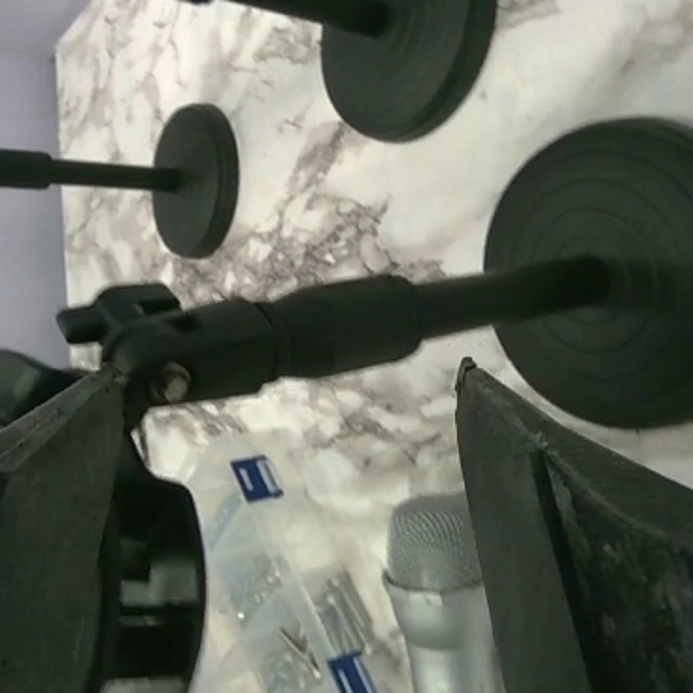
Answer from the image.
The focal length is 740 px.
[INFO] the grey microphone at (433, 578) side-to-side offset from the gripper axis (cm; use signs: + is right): 5.2
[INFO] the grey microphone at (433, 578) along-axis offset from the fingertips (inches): 0.8
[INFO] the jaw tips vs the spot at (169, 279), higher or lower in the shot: lower
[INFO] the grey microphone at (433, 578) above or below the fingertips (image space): below
